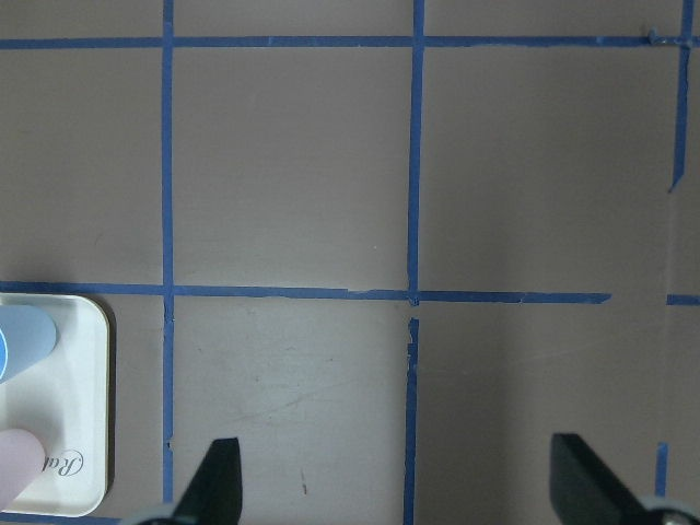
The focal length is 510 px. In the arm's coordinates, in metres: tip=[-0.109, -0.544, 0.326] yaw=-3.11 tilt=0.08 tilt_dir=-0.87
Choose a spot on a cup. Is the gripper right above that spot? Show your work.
Cup: pixel (27, 328)
Spot straight below the gripper: (383, 309)
Error right in the picture ≈ -0.323 m
Error up in the picture ≈ -0.010 m
Picture right, in the arm's axes = (cos(yaw), sin(yaw)) = (cos(-3.11), sin(-3.11)) = (-1.000, -0.032)
Picture up, in the arm's axes = (-sin(yaw), cos(yaw)) = (0.032, -1.000)
Move = error right × picture right + error up × picture up = -0.323 × (-1.000, -0.032) + (-0.010) × (0.032, -1.000) = (0.323, 0.020) m
Target = tip + move = (-0.109, -0.544) + (0.323, 0.020) = (0.214, -0.524) m
Length of the move = √(0.323² + 0.020²) = 0.324 m
Lined up (within 0.02 m)? 0.324 ≥ 0.02, so no
